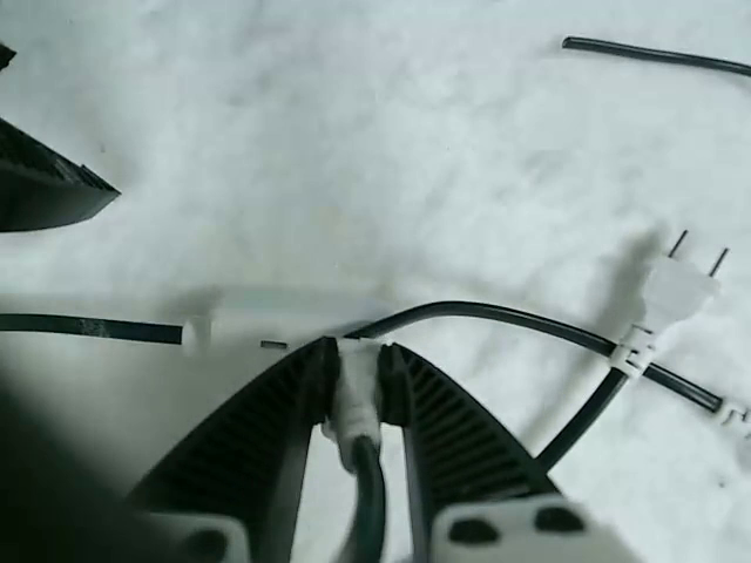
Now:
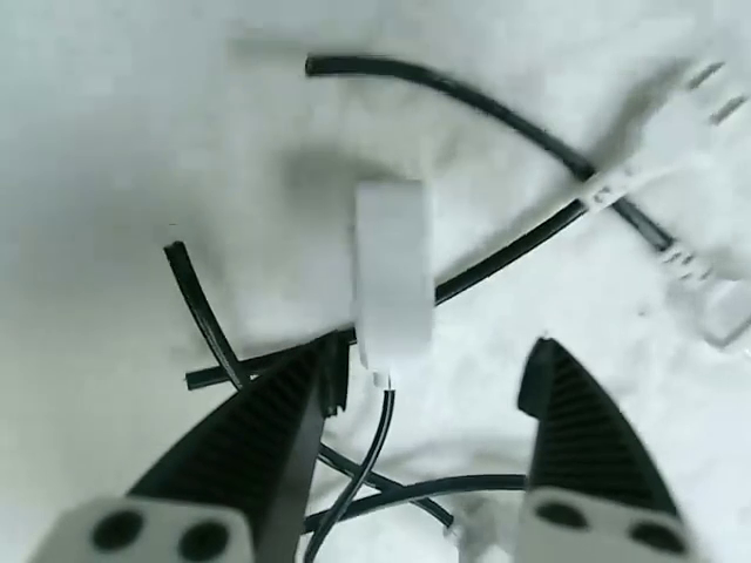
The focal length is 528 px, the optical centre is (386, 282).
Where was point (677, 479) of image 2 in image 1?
out of view
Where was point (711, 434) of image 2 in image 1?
out of view
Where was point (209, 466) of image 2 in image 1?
on the gripper
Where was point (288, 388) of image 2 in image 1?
on the gripper
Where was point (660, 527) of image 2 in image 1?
on the gripper
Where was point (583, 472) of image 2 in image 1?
on the gripper
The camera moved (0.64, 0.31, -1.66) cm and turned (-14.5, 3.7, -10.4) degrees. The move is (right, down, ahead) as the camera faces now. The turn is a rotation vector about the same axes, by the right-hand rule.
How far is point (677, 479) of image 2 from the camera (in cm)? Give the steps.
In image 1: out of view, so can't triangulate
Depth by eye ~ 18.8 cm
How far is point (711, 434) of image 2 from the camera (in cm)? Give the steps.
In image 1: out of view, so can't triangulate
Depth by eye ~ 18.5 cm
